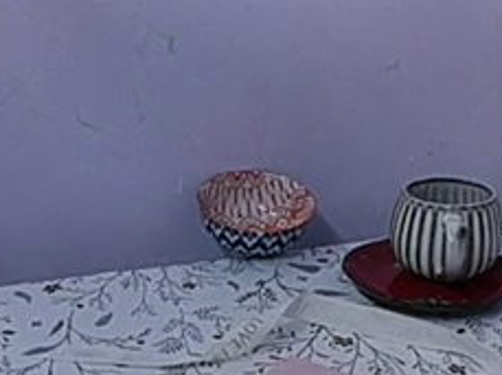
For the small bowl located at (257, 211) to end up at the mug, does it shift right or left?
right
is a 20 cm opening between the fingers too small for the mug? Write 1 for yes and 0 for no.
0
Is the small bowl located at (257, 211) too wide to grasp if the fingers open to 20 cm? Write 1 for yes and 0 for no.
0
